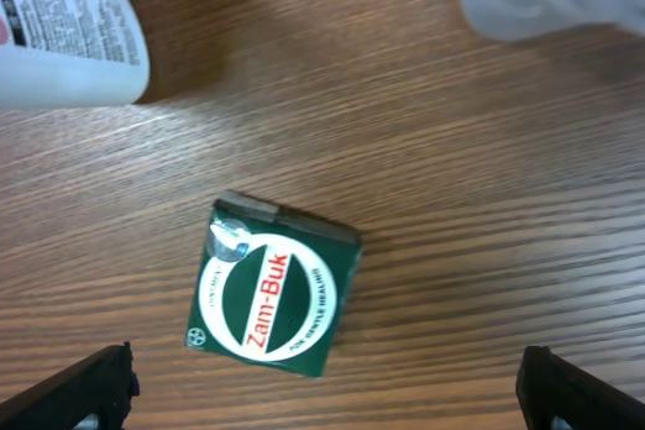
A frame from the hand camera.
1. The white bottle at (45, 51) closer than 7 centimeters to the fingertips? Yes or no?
No
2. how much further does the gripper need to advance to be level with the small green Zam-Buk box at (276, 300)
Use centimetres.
Roughly 5.9 centimeters
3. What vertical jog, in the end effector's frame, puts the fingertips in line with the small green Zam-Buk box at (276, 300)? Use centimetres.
Down: 2.5 centimeters
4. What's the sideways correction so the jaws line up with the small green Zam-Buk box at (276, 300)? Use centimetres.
Left: 2.0 centimeters
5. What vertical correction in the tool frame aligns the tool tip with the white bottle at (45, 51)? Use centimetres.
Up: 6.7 centimeters
